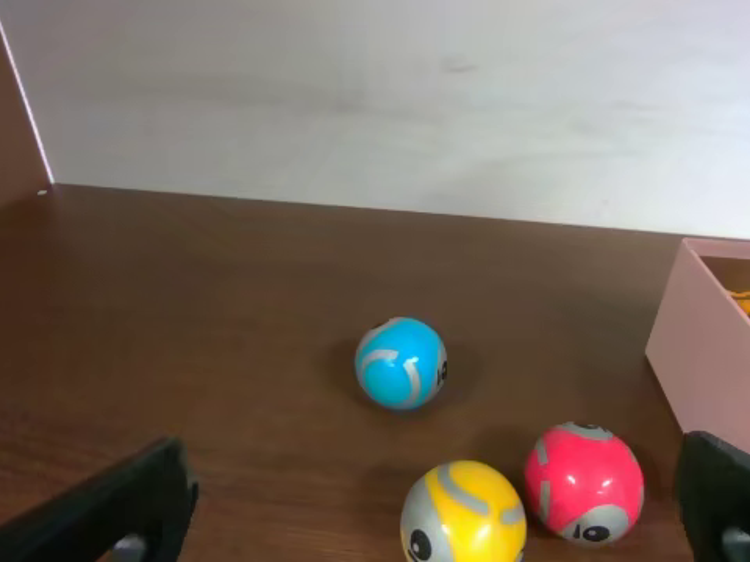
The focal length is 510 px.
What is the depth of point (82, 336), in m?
0.400
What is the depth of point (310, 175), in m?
0.636
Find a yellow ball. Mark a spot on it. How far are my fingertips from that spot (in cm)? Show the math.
Where the fingertips would meet: pixel (433, 462), depth ≈ 9.5 cm
Yellow ball: pixel (463, 525), depth ≈ 21.8 cm
Forward = object depth − fingertip depth = 21.8 − 9.5 = 12.3 cm
Right of the fingertips ≈ 1.2 cm
Down from the fingertips ≈ 7.1 cm
Distance = √(forward² + right² + down²) = √(12.3² + 1.2² + 7.1²) = 14.3 cm
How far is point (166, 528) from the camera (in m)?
0.086
